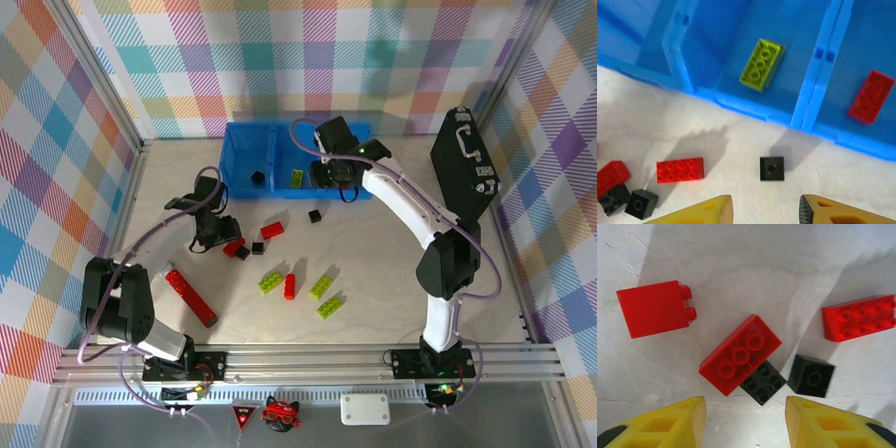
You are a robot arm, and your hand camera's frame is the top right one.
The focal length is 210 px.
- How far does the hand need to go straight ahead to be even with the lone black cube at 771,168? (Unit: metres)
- I'd say 0.153 m.
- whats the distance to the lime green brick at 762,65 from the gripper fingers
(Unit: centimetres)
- 22.5 cm in a straight line.
